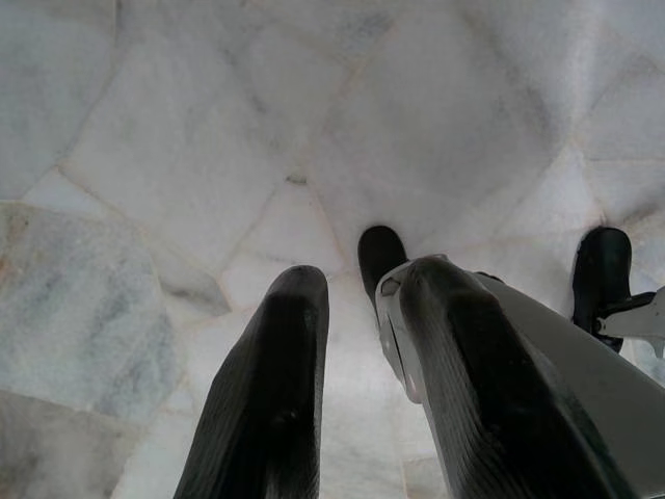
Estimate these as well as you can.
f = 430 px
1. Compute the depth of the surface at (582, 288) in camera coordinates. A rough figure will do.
629 millimeters
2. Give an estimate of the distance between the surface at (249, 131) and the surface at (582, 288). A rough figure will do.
560 millimeters
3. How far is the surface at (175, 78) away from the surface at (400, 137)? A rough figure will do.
364 millimeters
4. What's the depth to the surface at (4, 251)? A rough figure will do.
710 millimeters
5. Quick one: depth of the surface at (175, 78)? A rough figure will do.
657 millimeters
